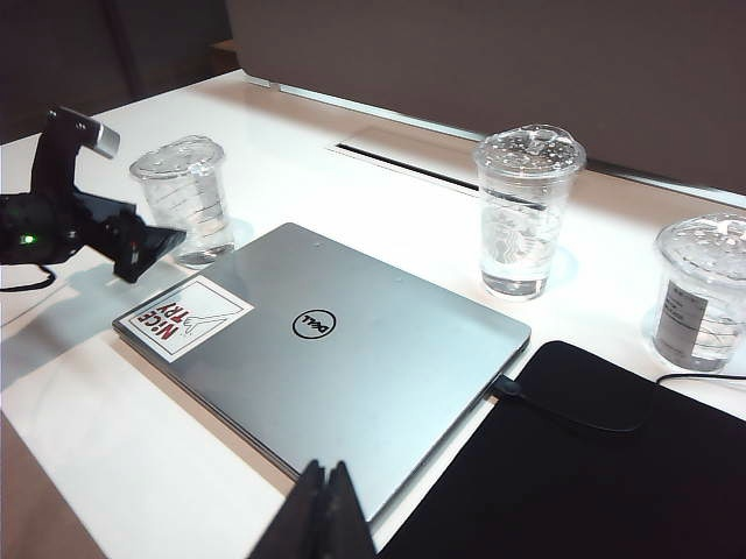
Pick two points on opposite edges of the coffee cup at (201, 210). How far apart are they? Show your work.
Physical size: about 12.6 cm
Opposite edges: (168, 144), (222, 251)
Apparent size = sqrt((222 - 168)^2 + (251 - 144)^2) = 120 px
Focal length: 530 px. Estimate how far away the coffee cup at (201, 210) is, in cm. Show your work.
Depth = focal length * physical size / apparent size = 530 * 12.6 / 120 = 55.6 cm
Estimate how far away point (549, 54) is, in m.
0.70
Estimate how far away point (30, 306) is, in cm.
56.1
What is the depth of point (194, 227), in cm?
56.8
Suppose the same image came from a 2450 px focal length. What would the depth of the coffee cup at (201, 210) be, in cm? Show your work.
Depth = focal length * physical size / apparent size = 2450 * 12.6 / 120 = 257.2 cm
